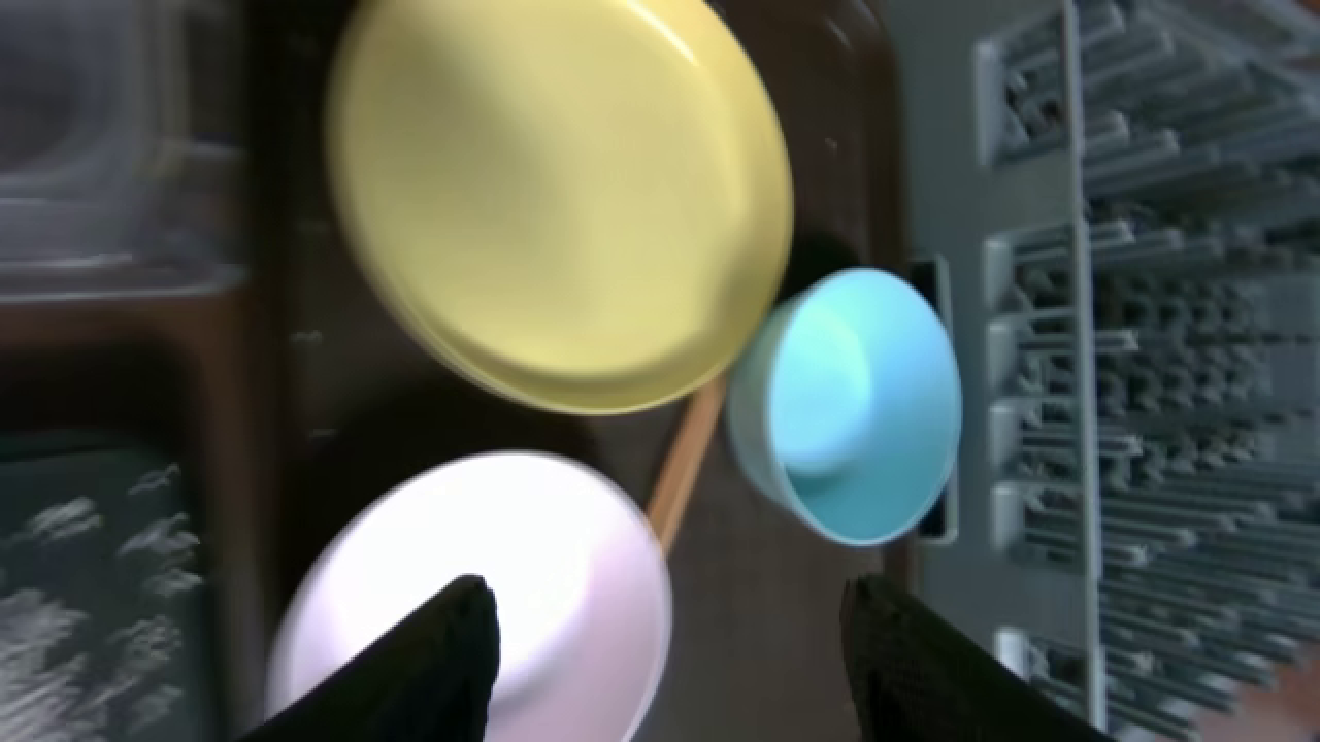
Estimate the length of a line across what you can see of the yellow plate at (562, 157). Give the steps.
True size ≈ 18.5 cm
Edges: (339, 207), (790, 207)
Apparent size = 790 - 339 = 451 px
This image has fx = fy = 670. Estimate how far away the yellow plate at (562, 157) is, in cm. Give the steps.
Depth = focal length * true size / apparent size = 670 * 18.5 / 451 = 27.5 cm
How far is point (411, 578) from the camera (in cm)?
23.3
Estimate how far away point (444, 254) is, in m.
0.24
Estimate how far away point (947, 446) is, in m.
0.32
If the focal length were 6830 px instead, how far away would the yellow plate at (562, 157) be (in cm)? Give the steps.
Depth = focal length * true size / apparent size = 6830 * 18.5 / 451 = 280.2 cm
